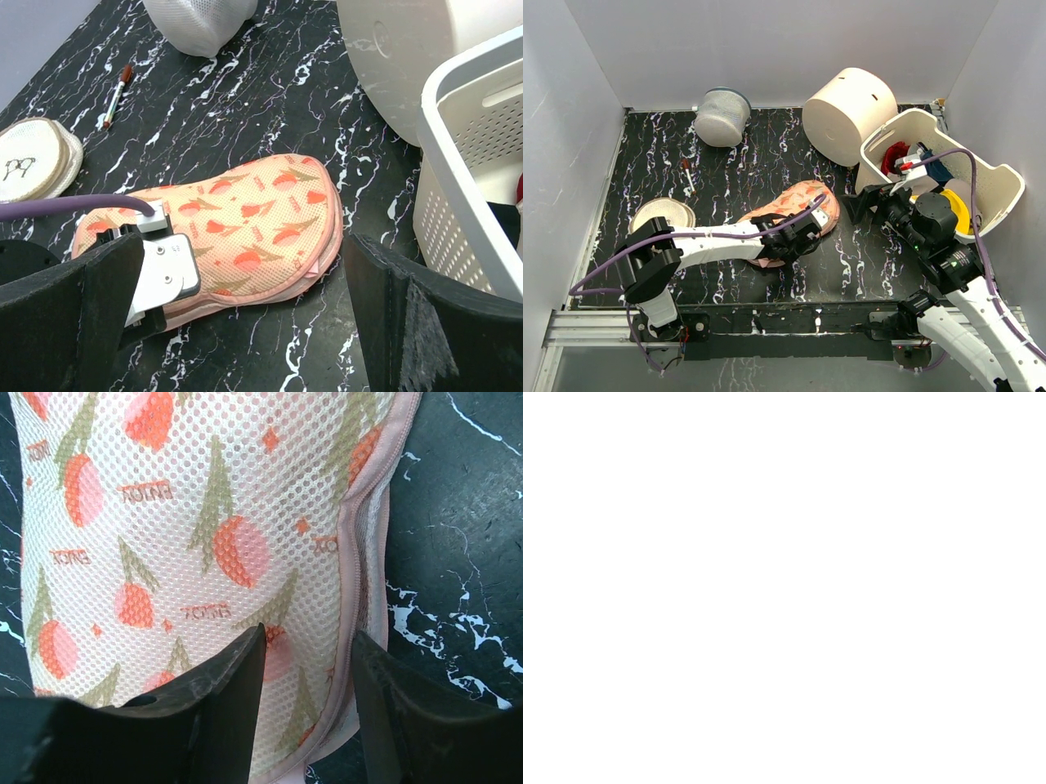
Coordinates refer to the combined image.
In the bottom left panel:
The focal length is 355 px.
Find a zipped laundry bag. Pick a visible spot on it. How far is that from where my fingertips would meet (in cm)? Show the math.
Where the fingertips would meet: at (306, 636), depth ~ 14.9 cm
Zipped laundry bag: at (175, 539), depth ~ 13.7 cm
Forward = object depth - fingertip depth = 13.7 - 14.9 = -1.2 cm
Right of the fingertips ~ -5.1 cm
Down from the fingertips ~ -3.9 cm
Straight-line distance = sqrt(forward**2 + right**2 + down**2) = sqrt((-1.2)**2 + (-5.1)**2 + (-3.9)**2) = 6.5 cm
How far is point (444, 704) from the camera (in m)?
0.070
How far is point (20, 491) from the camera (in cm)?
19.4
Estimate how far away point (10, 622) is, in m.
0.230
